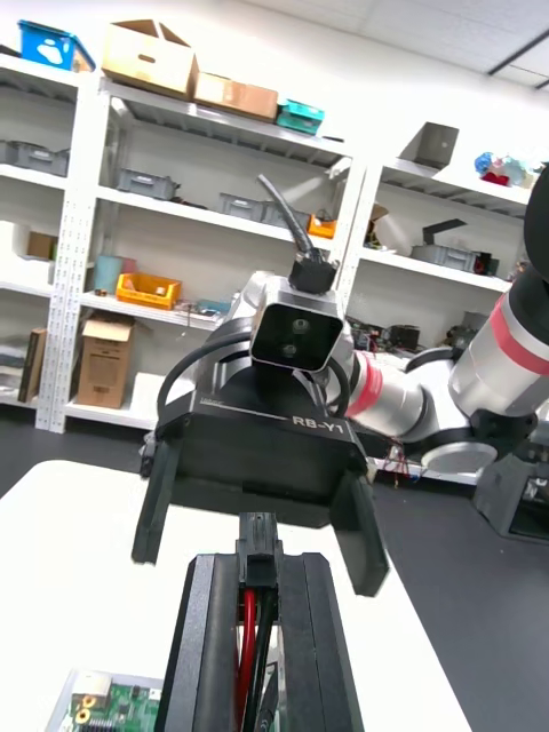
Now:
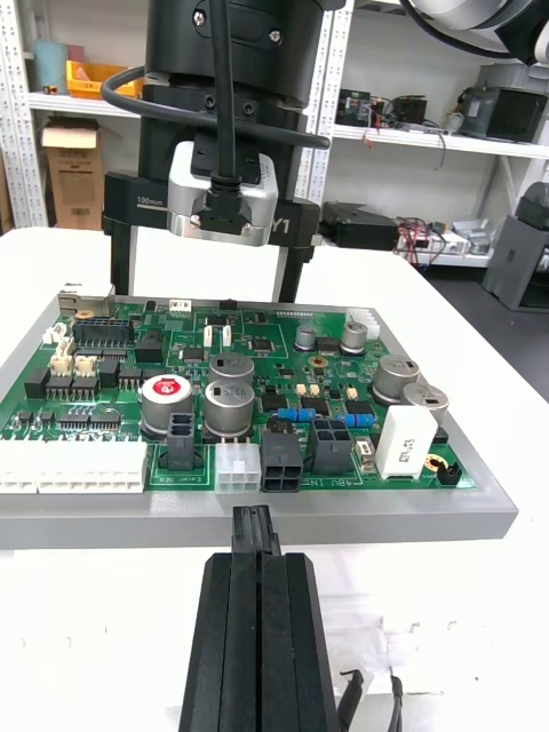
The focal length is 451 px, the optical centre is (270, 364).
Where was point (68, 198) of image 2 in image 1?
[92, 376]
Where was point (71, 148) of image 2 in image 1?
[106, 337]
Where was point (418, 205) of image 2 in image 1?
hidden
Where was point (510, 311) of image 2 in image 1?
[500, 537]
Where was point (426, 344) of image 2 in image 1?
[377, 655]
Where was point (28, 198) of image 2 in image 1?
[57, 373]
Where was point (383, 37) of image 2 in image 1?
[384, 280]
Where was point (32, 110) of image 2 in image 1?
[82, 306]
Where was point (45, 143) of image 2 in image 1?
[85, 332]
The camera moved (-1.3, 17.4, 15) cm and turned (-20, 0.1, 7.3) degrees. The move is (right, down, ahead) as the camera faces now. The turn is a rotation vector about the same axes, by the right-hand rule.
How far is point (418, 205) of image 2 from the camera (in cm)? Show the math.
In image 1: hidden, so can't triangulate
Depth by eye ≈ 276.5 cm
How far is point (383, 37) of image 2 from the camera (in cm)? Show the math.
In image 1: (384, 280)
Lens distortion: too large to triangulate
Depth by eye ≈ 240.6 cm
